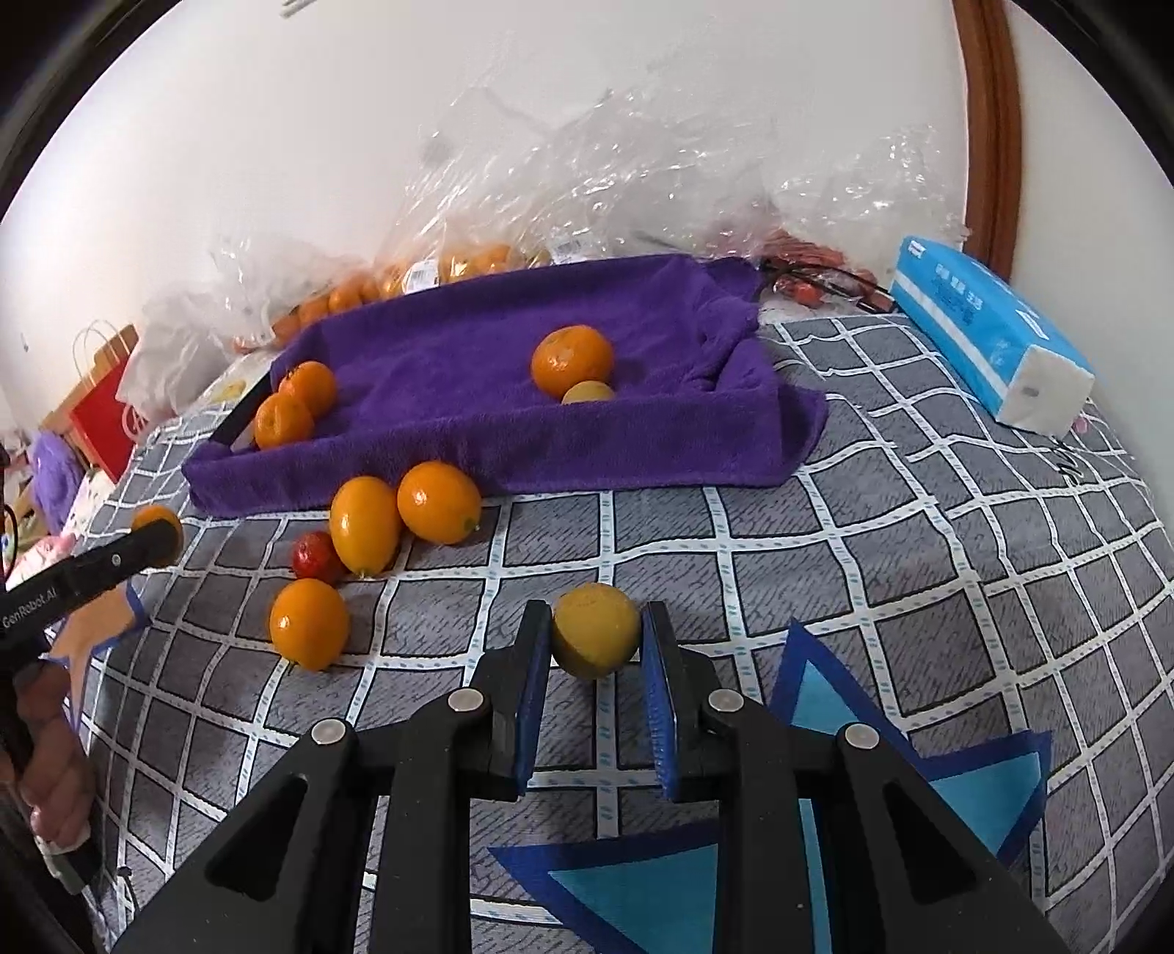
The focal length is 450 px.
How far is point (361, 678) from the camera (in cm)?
13.4
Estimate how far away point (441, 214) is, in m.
0.377
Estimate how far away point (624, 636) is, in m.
0.109
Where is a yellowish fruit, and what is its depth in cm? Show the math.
Location: (594, 638)
Opposite edges: (596, 582), (596, 679)
Size in the image = 679 - 582 = 97 px
Actual size ~ 2.5 cm
Distance = focal length * actual size / size in the image = 450 * 2.5 / 97 = 11.6 cm
